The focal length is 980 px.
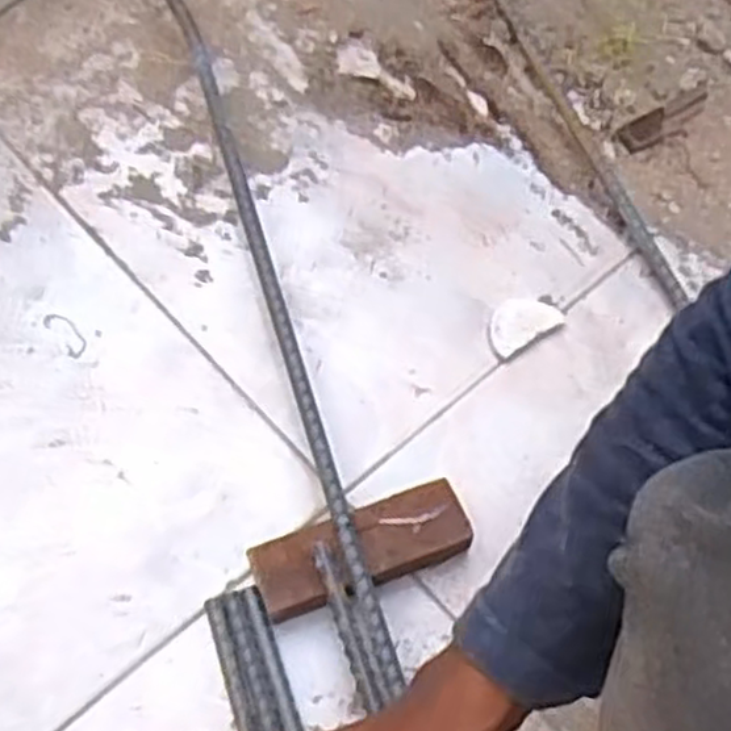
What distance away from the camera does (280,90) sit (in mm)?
765

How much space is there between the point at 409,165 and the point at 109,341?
10.01 inches

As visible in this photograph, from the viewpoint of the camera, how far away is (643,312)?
0.673 m

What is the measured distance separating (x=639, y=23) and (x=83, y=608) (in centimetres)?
60.2

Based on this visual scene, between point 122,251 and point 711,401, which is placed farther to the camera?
point 122,251

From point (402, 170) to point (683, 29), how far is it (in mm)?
263

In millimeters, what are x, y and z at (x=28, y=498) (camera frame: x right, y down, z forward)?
(-208, 83, 604)

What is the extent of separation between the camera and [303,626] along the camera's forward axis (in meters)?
0.572

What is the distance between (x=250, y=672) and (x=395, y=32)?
507 mm

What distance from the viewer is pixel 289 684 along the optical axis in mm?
555

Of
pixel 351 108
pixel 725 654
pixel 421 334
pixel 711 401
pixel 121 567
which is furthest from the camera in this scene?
pixel 351 108

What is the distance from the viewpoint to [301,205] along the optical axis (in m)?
0.714

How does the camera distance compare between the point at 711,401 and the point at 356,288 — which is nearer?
the point at 711,401

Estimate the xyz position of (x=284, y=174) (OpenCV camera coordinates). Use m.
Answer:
(-0.059, -0.139, 0.729)

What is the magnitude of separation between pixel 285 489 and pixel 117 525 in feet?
0.344

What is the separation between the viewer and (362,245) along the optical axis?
70.0cm

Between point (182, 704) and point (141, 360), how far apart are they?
0.225m

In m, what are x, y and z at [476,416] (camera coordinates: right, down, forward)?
(0.073, 0.034, 0.639)

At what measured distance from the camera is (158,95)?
2.495 ft

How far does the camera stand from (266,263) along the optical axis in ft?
2.097

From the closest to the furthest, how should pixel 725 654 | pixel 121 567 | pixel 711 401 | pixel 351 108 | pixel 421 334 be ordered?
pixel 725 654, pixel 711 401, pixel 121 567, pixel 421 334, pixel 351 108

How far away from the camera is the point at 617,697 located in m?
0.224
